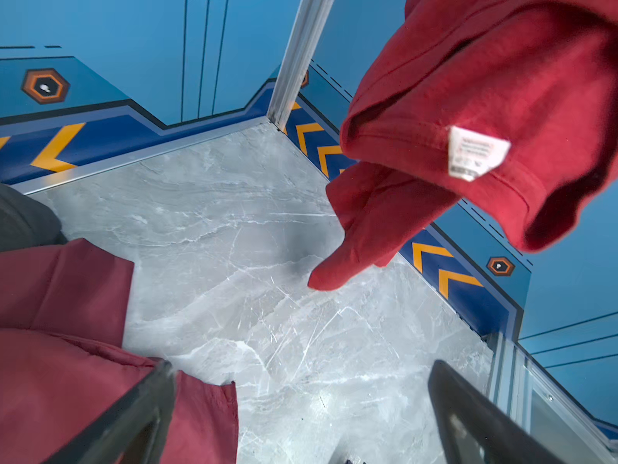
Prompt: Depth estimate for pixel (329,110), please. Answer in cm.
Response: 62 cm

Prompt: please estimate depth for pixel (267,300)
Answer in cm.
Response: 41 cm

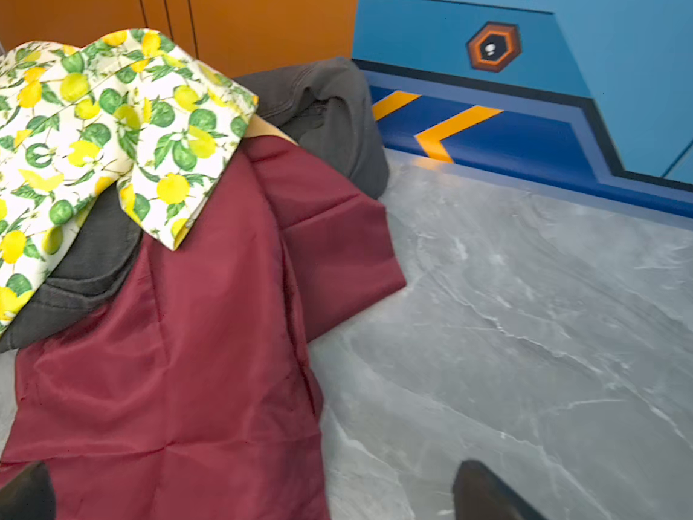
Prompt: Depth estimate for pixel (660,243), please. Answer in cm.
Response: 45 cm

Prompt: please estimate depth for pixel (427,296)
Answer in cm.
Response: 38 cm

